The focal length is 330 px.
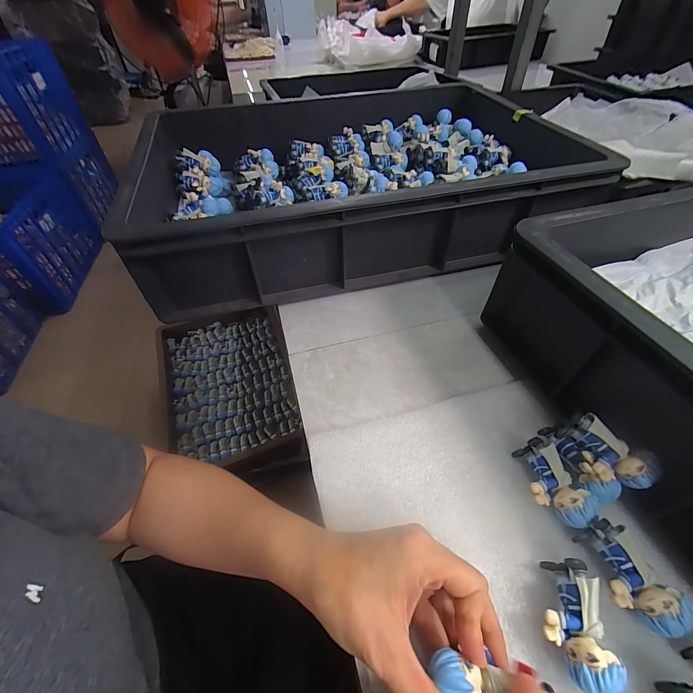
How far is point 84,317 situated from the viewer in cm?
170.3

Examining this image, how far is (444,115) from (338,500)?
2.261 ft

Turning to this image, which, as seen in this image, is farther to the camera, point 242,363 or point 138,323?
point 138,323

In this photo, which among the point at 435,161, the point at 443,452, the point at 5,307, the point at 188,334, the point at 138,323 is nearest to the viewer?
the point at 443,452

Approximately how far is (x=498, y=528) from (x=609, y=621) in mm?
78

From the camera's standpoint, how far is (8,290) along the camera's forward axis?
1445 millimetres

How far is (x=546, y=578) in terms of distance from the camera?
0.224 meters

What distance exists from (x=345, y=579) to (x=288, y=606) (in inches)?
11.07

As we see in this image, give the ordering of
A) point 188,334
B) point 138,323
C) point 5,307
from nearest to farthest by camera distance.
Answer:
point 188,334, point 5,307, point 138,323

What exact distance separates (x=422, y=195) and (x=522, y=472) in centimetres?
28.1

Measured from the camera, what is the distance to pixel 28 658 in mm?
163

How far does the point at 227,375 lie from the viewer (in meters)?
1.078

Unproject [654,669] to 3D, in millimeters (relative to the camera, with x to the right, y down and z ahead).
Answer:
(184, 193, 197)

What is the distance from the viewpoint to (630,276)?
34.0 centimetres

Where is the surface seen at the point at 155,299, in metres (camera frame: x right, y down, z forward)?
(-0.207, -0.051, 0.357)

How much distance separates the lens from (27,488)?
0.651 feet

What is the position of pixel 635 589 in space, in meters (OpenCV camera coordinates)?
(0.178, 0.150, 0.204)

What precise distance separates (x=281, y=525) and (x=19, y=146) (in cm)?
235.9

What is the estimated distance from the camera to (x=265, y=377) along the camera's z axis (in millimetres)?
1068

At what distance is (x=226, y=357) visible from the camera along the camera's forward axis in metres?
1.119

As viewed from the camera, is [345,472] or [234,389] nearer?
[345,472]

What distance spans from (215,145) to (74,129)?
1.978 metres

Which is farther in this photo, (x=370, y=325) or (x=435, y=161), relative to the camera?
(x=435, y=161)
